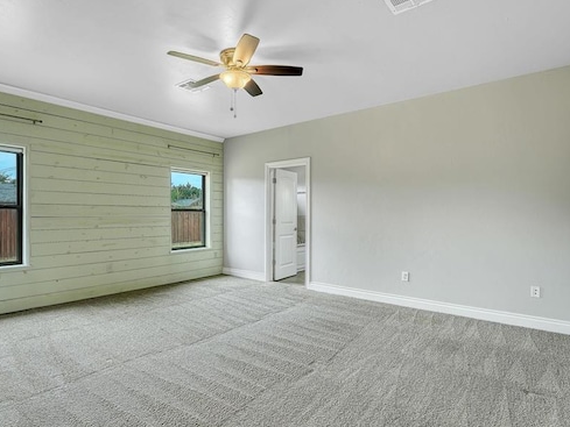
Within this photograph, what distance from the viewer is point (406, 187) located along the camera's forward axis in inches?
178

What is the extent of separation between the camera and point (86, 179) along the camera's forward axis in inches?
176

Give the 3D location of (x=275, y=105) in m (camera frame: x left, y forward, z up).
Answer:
(0.14, 4.61, 1.48)

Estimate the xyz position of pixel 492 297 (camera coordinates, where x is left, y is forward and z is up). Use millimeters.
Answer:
(-2329, 3926, -952)

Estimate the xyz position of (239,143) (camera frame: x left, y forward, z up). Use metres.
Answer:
(0.87, 6.31, 1.31)

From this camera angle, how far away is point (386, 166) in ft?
15.3

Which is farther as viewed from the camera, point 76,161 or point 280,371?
point 76,161

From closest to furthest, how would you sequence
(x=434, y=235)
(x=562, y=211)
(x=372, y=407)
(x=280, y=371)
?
(x=372, y=407) < (x=280, y=371) < (x=562, y=211) < (x=434, y=235)

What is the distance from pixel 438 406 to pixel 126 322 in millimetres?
3086

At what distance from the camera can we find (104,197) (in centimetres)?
469

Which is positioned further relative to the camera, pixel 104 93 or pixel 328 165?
pixel 328 165

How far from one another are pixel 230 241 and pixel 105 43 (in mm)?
4154

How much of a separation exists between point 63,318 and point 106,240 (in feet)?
4.30

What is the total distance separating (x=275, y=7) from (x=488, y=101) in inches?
111

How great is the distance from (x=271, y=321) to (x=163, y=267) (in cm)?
251

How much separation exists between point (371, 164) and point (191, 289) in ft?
10.9

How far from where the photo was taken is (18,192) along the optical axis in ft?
12.8

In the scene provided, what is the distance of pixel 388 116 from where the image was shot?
464cm

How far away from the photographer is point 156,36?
277 centimetres

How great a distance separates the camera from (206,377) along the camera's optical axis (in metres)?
2.49

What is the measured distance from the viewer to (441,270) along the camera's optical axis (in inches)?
167

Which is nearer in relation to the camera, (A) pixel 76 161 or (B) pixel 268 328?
(B) pixel 268 328

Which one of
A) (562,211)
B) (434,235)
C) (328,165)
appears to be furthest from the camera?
(328,165)
